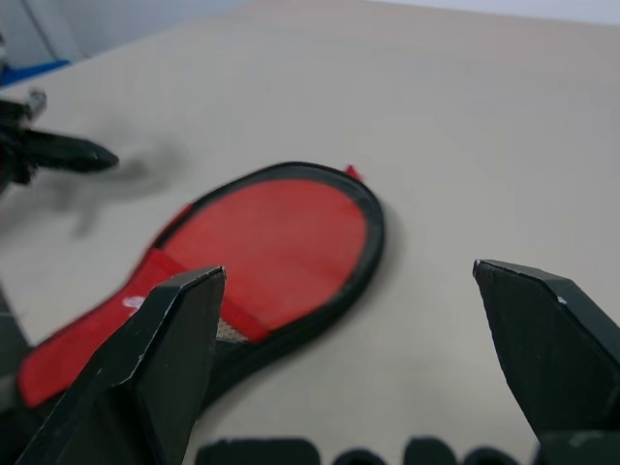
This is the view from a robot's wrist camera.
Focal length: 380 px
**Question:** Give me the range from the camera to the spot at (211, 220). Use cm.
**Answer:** I'd say 31.0 cm.

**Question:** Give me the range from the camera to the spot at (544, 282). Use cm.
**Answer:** I'd say 7.5 cm.

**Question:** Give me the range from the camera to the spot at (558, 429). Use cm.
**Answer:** I'd say 7.0 cm.

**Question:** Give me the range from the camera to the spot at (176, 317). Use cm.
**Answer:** I'd say 7.0 cm.

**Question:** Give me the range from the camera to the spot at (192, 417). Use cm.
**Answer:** I'd say 7.7 cm.

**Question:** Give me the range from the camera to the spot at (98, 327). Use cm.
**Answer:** I'd say 25.1 cm.

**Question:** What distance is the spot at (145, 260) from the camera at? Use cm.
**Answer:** Estimated at 28.5 cm.

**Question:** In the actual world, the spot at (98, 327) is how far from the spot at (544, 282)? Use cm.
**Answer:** 25.9 cm or so.

